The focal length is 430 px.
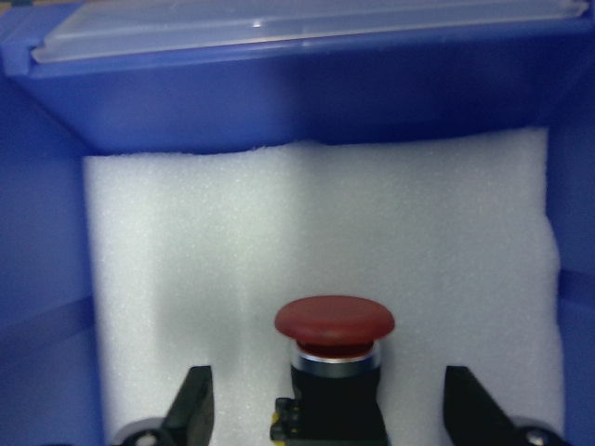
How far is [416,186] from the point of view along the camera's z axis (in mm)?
158

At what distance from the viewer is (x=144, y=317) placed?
0.163m

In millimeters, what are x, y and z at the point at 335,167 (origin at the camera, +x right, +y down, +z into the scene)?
(13, -21, 159)

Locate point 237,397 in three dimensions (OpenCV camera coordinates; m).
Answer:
(-0.024, 0.065, 0.163)

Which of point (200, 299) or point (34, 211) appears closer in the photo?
point (34, 211)

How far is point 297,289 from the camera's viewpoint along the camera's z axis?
0.161 meters

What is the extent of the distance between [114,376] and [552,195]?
17.5 centimetres

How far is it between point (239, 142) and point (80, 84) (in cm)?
5.5

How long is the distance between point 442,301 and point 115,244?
4.86 inches

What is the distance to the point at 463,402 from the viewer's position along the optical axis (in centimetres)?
13.2

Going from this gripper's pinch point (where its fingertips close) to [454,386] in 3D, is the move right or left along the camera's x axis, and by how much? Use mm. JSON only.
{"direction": "right", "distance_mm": 38}

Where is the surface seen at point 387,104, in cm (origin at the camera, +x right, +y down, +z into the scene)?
(2.9, -4.0, 14.4)

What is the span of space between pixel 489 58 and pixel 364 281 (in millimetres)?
84

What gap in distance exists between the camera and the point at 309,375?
5.18 inches

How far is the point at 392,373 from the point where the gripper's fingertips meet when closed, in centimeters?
2.2

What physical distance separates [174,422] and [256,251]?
0.216 feet

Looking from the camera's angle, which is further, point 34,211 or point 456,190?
point 456,190

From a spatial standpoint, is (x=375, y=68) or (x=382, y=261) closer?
(x=375, y=68)

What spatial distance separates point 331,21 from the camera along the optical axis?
12.4 cm

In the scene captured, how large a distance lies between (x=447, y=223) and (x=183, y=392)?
0.106 m

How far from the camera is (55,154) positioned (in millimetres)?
146

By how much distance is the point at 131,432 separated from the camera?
0.344 ft

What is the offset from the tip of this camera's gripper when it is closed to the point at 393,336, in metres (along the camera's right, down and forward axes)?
(0.022, -0.016, 0.000)

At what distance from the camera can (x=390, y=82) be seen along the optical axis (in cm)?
13.5
